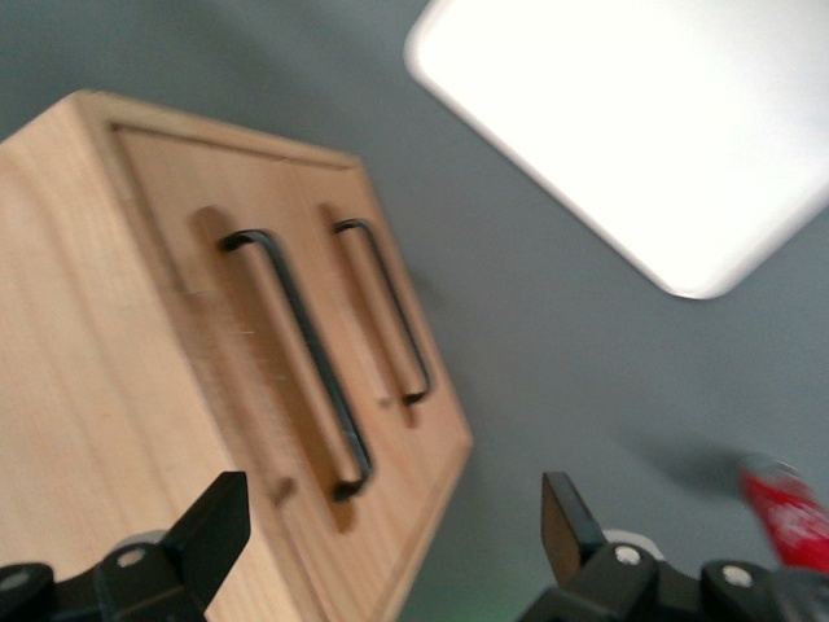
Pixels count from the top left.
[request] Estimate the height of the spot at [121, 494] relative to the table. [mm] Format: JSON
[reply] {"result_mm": 347}
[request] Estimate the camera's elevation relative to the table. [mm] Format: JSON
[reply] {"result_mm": 521}
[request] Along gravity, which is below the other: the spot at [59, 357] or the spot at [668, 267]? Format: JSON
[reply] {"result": "spot at [668, 267]"}
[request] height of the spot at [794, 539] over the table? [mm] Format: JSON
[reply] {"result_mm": 92}
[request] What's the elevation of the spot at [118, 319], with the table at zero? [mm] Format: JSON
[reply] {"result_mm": 347}
